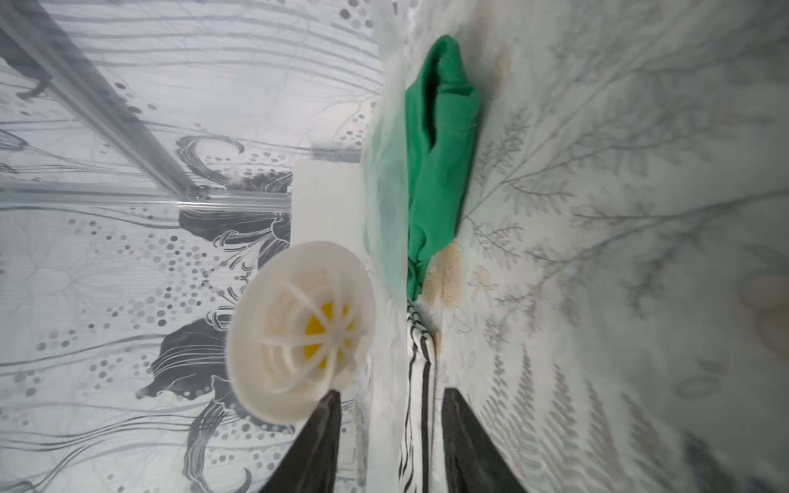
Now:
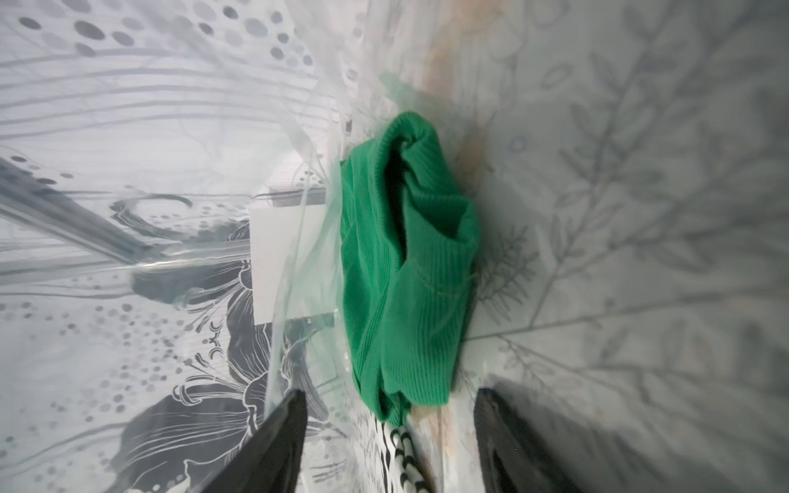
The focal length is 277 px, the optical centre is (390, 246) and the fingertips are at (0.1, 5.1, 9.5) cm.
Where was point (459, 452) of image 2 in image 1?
[465, 294]
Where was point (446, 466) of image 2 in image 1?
[446, 319]
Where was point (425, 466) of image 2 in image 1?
[429, 325]
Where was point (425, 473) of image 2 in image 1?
[428, 328]
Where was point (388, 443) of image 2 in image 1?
[401, 323]
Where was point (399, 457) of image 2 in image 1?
[409, 321]
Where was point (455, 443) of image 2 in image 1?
[462, 289]
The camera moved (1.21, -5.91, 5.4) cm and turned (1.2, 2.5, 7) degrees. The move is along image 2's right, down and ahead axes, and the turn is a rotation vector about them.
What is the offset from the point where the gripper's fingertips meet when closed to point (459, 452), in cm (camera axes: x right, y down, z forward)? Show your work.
Match in image 1: (465, 294)
Lens distortion: small
With the camera's turn undone = (465, 294) rotated by (-1.2, -2.5, -7) degrees = (458, 291)
Parallax in y = 291 - 452 = -161 px
Pixels from centre = 291 - 246 = 45 px
Depth = (focal length * move down - pixels from centre * move ahead) / parallax = (277 * (-5.91) - 45 * 5.4) / (-161) = (-1637.07 - 243) / (-161) = -1880.07 / (-161) = 11.7 cm
Right of the camera ≈ 2.9 cm
Down from the camera ≈ 8.2 cm
Offset = (right, down, depth) - fingertips = (2.9, 8.2, 11.7) - (0.1, 5.1, 9.5) = (2.8, 3.1, 2.2) cm
Would closing now pinch that exact spot? no
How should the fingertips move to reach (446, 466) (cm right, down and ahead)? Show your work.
Match in image 1: (446, 319)
Lens distortion: small
With the camera's turn undone = (446, 319) rotated by (-1.2, -2.5, -7) degrees = (443, 318)
Parallax in y = 318 - 466 = -148 px
Pixels from centre = 318 - 246 = 72 px
Depth = (focal length * move down - pixels from centre * move ahead) / parallax = (277 * (-5.91) - 72 * 5.4) / (-148) = (-1637.07 - 388.8) / (-148) = -2025.87 / (-148) = 13.7 cm
Right of the camera ≈ 2.8 cm
Down from the camera ≈ 10.2 cm
Offset = (right, down, depth) - fingertips = (2.8, 10.2, 13.7) - (0.1, 5.1, 9.5) = (2.7, 5.1, 4.2) cm
Would closing now pinch that exact spot? no
